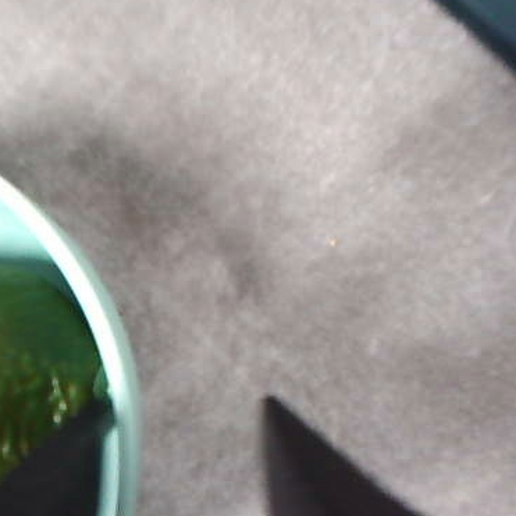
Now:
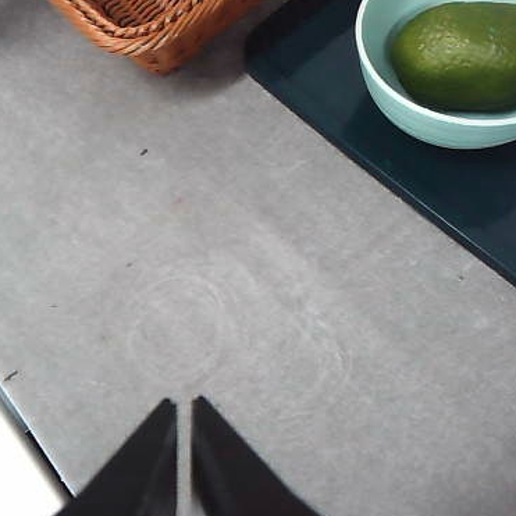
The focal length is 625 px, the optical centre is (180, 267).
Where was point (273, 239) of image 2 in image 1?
[163, 151]
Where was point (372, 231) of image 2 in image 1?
[390, 119]
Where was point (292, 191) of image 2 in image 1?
[203, 19]
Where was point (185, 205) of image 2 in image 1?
out of view
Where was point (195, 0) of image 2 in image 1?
out of view
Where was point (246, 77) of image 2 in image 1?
out of view
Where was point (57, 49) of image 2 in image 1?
out of view
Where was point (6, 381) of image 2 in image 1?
out of view
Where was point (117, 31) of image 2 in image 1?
out of view
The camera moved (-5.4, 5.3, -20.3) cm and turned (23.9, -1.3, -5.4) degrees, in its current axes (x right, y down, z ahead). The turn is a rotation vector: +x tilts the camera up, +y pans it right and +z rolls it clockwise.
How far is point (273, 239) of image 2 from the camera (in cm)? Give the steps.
Match in image 1: (163, 151)
Lens distortion: small
With the camera's turn undone = (163, 151) rotated by (-23.9, 1.3, 5.4) degrees = (176, 415)
Disparity in y = 415 − 239 = 176 px
Pixels from centre = 415 − 267 = 148 px
Depth = (focal length × move down − pixels from centre × move ahead) ÷ disparity = (625 × 5.3 − 148 × (-20.3)) ÷ 176 = (3312.5 − (-3004.4)) ÷ 176 = 6316.9 ÷ 176 = 35.9 cm
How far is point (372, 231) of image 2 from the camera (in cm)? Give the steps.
Match in image 1: (390, 119)
Lens distortion: small
With the camera's turn undone = (390, 119) rotated by (-23.9, 1.3, 5.4) degrees = (406, 405)
Disparity in y = 405 − 231 = 174 px
Pixels from centre = 405 − 267 = 138 px
Depth = (focal length × move down − pixels from centre × move ahead) ÷ disparity = (625 × 5.3 − 138 × (-20.3)) ÷ 174 = (3312.5 − (-2801.4)) ÷ 174 = 6113.9 ÷ 174 = 35.1 cm
